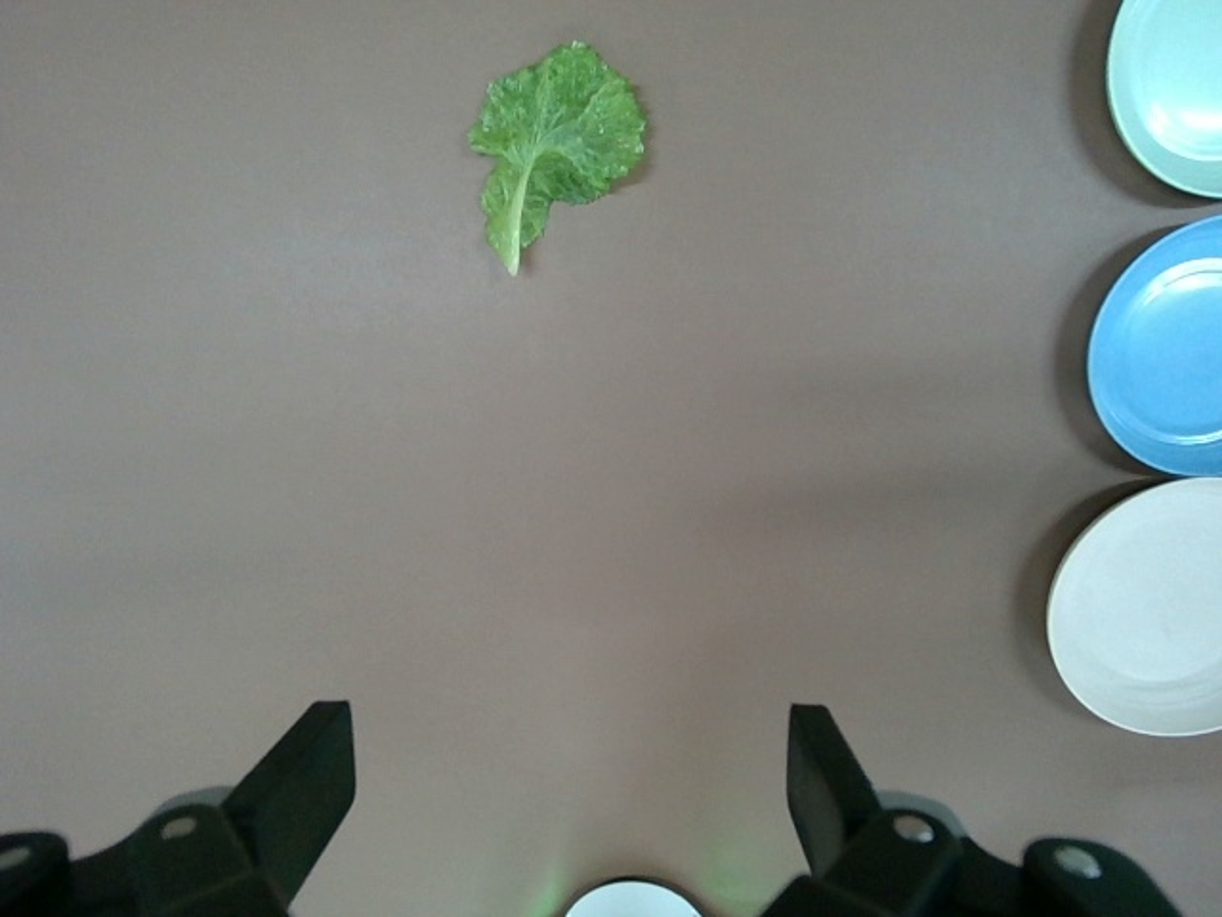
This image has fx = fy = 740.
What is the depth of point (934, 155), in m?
0.558
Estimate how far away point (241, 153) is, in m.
0.579
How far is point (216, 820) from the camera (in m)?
0.107
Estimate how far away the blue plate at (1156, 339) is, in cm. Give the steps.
Real span: about 17.0 cm
Opposite edges: (1155, 245), (1155, 467)
Span in pixels = 467 - 245 = 222 px
Distance = focal length * real span / span in pixels = 740 * 17.0 / 222 = 56.7 cm
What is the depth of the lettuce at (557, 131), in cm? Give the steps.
Real span: about 13.7 cm
Opposite edges: (482, 199), (620, 75)
Span in pixels = sqrt((620 - 482)^2 + (199 - 75)^2) = 186 px
Distance = focal length * real span / span in pixels = 740 * 13.7 / 186 = 54.5 cm
